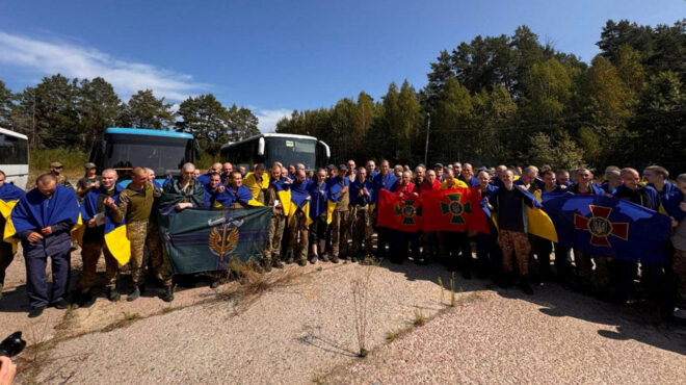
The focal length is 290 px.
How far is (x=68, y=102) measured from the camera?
5403 cm

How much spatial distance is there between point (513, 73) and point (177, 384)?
180 ft

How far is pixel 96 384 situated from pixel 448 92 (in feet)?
132

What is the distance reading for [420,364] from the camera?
2.88m

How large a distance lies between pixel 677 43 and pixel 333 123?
4009 centimetres

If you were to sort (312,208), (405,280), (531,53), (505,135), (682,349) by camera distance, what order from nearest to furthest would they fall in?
(682,349), (405,280), (312,208), (505,135), (531,53)

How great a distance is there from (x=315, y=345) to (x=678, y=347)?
13.3 ft

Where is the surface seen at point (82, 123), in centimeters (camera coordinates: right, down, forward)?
(-4601, -1222, 5134)

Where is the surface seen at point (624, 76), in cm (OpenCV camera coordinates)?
(2534, -1045, 2619)

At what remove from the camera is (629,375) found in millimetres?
2746

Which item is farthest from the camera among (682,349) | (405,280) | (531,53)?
(531,53)

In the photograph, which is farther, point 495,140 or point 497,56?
point 497,56

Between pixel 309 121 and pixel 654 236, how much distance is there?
51303 mm

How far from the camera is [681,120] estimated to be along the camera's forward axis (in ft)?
62.7

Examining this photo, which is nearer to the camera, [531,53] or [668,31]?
[668,31]

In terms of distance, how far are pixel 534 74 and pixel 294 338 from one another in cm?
3763

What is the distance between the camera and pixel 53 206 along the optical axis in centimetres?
399

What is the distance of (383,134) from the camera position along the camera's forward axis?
4044 centimetres

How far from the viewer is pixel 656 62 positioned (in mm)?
31000

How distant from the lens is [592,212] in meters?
4.42

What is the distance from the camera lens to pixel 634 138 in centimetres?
2122

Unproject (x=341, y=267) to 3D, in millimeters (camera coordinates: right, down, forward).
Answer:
(-31, 1489, 5742)
